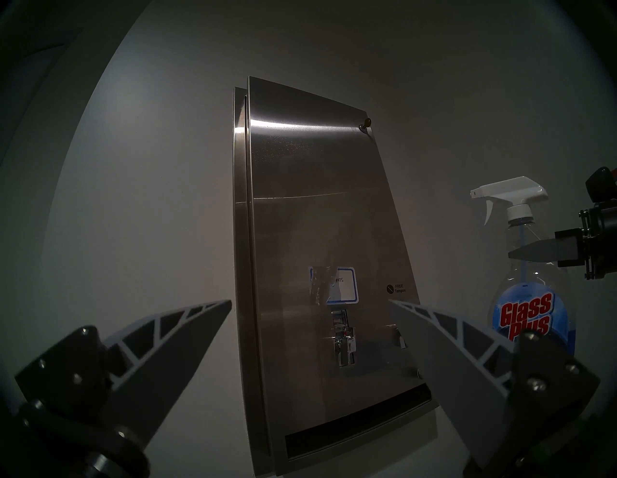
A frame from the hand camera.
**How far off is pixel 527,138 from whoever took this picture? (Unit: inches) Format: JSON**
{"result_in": 18.0}

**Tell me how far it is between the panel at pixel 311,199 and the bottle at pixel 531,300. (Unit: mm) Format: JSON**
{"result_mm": 334}

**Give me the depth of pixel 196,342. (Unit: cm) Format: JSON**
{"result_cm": 8.4}

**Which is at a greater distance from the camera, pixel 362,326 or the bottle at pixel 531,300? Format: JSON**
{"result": "pixel 362,326"}

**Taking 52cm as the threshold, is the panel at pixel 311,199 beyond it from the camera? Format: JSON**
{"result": false}

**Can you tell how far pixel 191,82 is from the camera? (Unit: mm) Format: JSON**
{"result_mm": 448}

